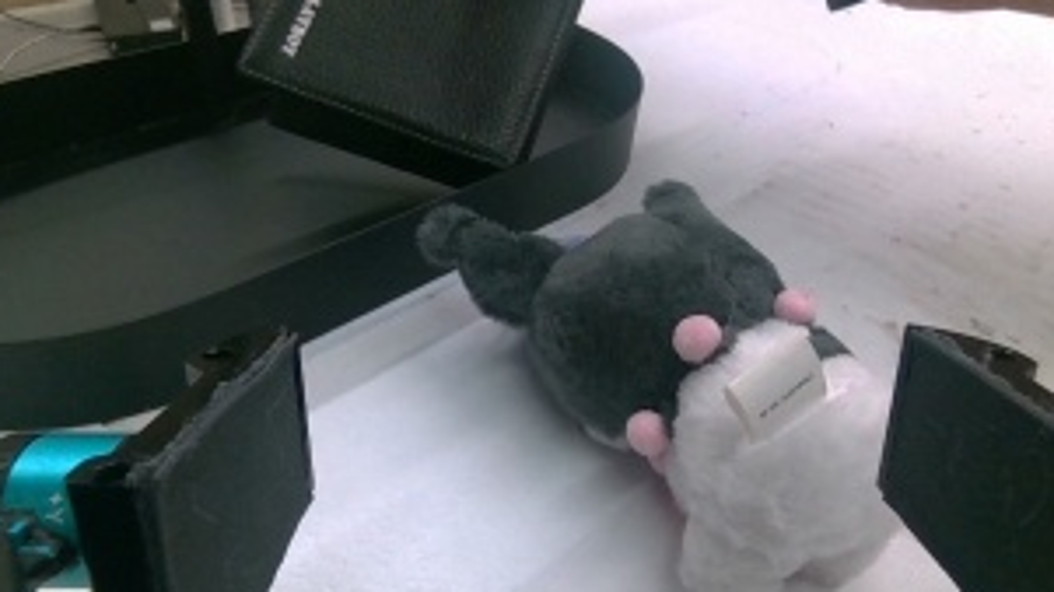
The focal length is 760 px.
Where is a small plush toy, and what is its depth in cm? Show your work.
Location: (684, 359)
Edges: (593, 433), (779, 285)
Size in pixels = √((779 − 593)² + (433 − 285)²) = 238 px
Real size ≈ 5.7 cm
Depth = focal length × real size ÷ size in pixels = 760 × 5.7 ÷ 238 = 18.2 cm
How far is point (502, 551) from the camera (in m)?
0.176
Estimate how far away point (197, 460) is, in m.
0.075
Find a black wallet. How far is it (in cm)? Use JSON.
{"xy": [407, 40], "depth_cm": 23.8}
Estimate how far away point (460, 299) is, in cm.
24.4
